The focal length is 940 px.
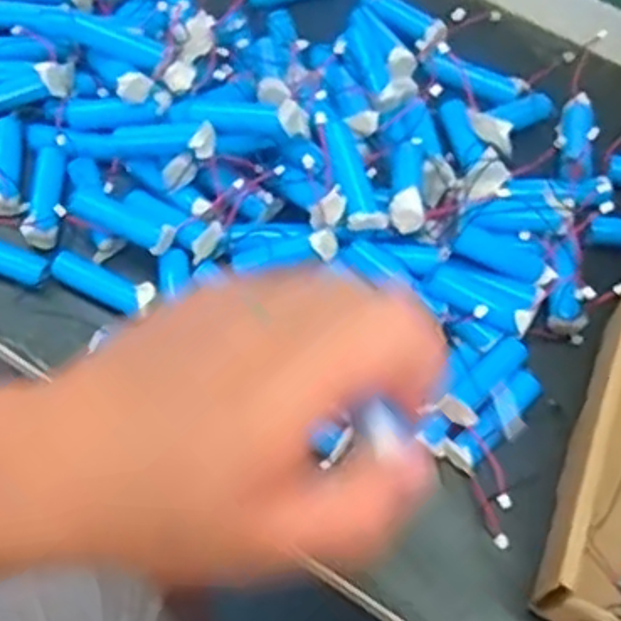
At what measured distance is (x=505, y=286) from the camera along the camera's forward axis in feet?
1.388

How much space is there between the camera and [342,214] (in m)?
0.417

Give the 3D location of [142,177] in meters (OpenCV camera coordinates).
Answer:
(-0.081, -0.064, 0.453)

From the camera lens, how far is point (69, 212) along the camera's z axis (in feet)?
1.382

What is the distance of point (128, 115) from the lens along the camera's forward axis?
1.479 feet

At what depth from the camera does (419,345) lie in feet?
0.848

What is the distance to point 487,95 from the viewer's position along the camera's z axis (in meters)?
0.471

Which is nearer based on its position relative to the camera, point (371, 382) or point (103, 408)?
point (371, 382)

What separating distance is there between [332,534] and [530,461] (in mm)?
170

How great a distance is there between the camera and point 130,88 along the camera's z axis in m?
0.443

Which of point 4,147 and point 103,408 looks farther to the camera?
point 4,147

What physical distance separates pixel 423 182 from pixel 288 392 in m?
0.210

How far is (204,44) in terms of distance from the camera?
445 mm

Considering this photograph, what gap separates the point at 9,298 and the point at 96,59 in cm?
12.8

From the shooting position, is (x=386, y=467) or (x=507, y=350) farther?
(x=507, y=350)

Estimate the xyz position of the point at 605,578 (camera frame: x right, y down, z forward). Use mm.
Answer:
(114, 104, 374)

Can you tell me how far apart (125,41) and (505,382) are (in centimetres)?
24.3

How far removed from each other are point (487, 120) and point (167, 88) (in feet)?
0.504

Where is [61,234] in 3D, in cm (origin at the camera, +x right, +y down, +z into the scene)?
(-11.7, -3.6, 44.0)

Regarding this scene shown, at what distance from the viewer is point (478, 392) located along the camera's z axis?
16.18 inches

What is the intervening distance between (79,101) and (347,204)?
0.149 m

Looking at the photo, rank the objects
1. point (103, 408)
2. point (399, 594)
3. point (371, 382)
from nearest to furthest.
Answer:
point (371, 382) < point (103, 408) < point (399, 594)

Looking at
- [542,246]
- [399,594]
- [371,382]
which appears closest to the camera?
[371,382]
